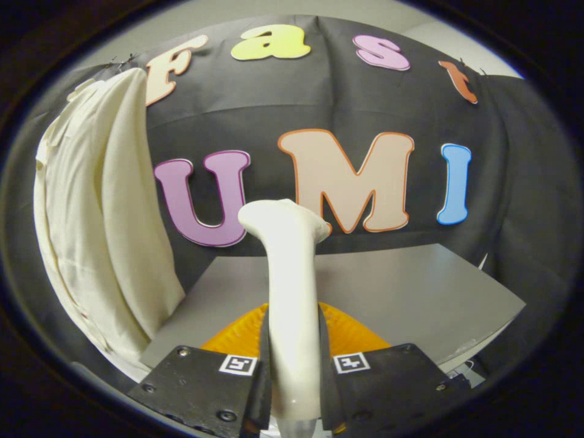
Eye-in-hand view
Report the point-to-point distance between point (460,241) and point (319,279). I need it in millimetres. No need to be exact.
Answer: 617 millimeters
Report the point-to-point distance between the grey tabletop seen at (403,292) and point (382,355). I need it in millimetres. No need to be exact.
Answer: 252 millimeters
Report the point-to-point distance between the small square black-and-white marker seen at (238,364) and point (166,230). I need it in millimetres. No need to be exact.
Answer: 598 millimeters
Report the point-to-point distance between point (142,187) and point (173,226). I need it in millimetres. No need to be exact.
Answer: 403 millimeters
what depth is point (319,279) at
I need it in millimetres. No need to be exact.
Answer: 324 millimeters
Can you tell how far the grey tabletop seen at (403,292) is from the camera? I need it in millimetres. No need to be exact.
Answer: 260 millimeters
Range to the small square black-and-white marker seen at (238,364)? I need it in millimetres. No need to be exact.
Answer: 58 millimeters
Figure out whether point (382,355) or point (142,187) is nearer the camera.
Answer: point (382,355)
